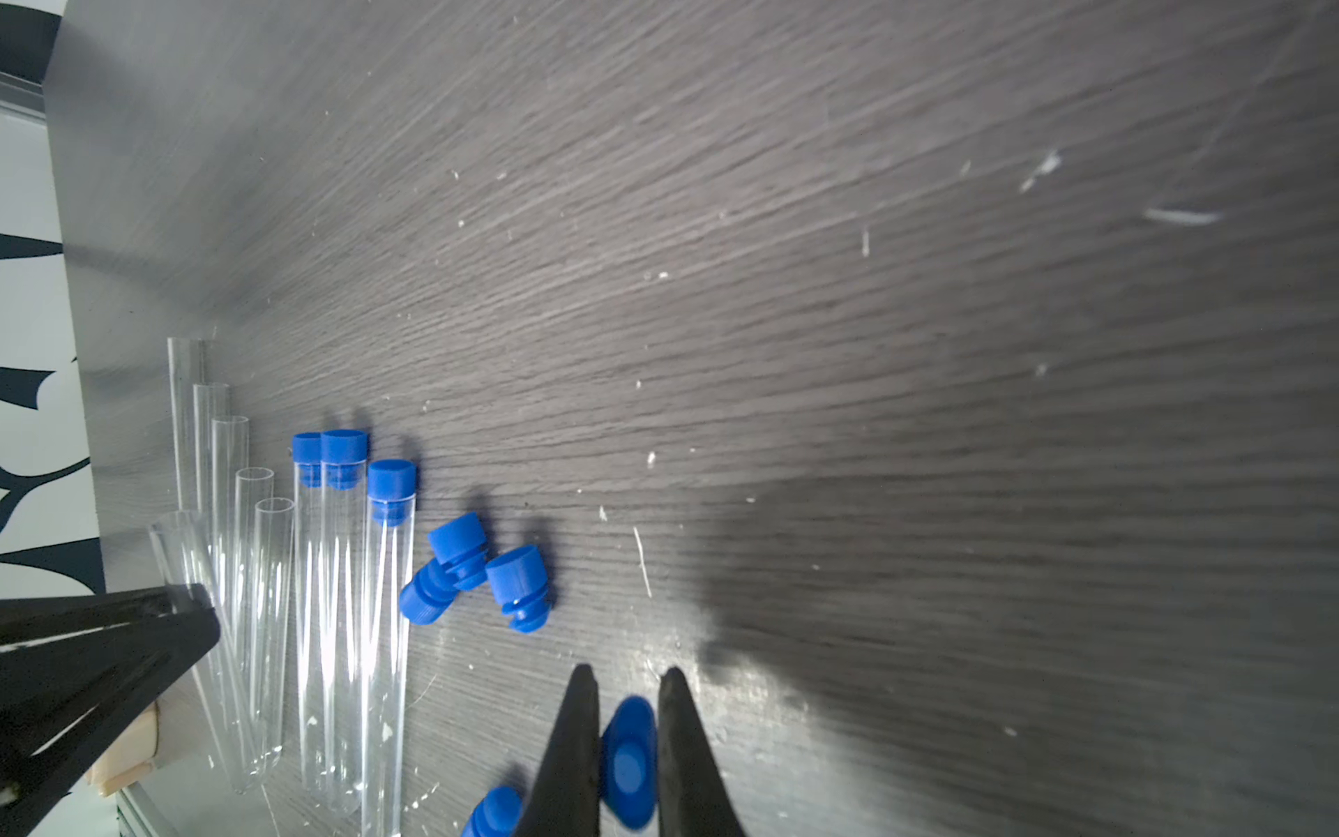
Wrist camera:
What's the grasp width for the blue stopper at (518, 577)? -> about 0.014 meters
